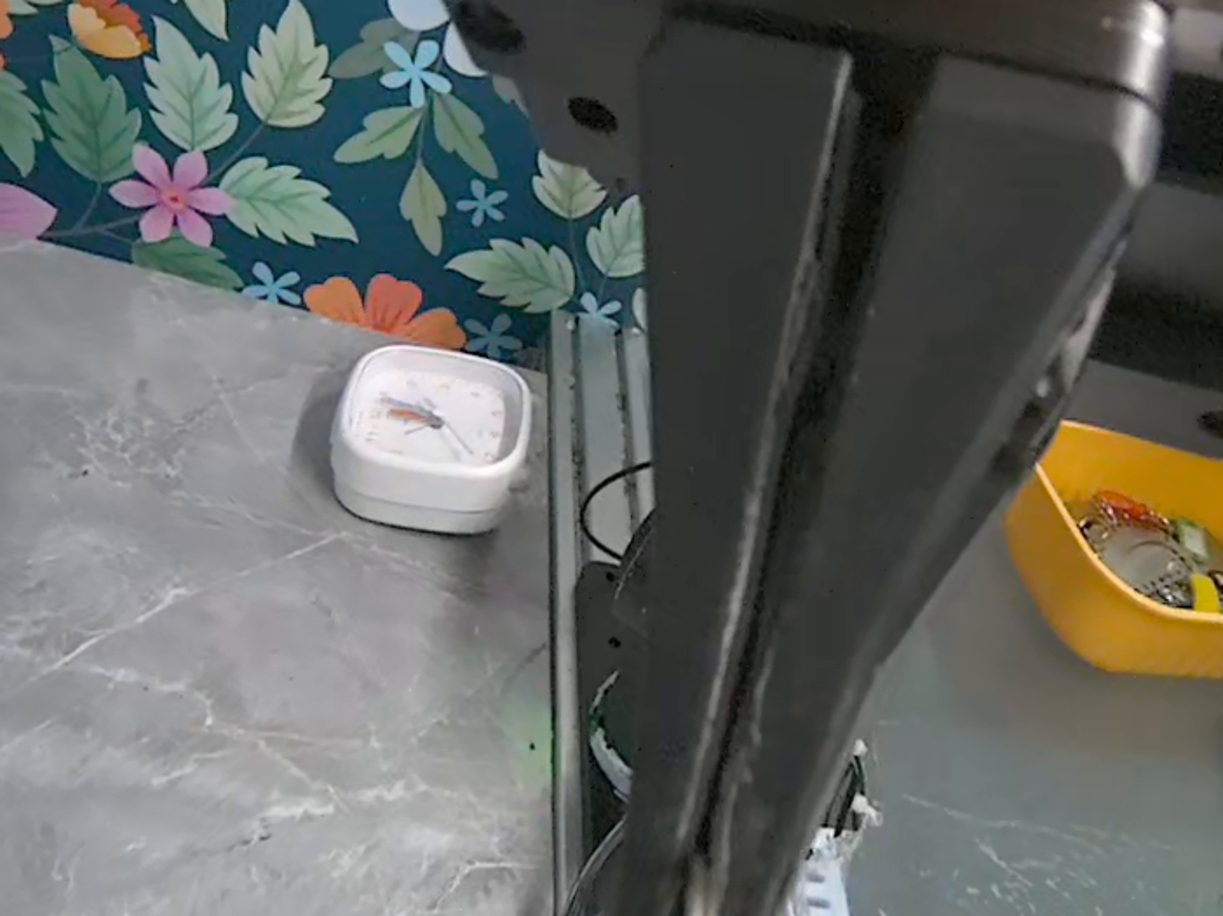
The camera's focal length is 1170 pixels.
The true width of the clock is 9.1 cm.
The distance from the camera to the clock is 57.6 cm.
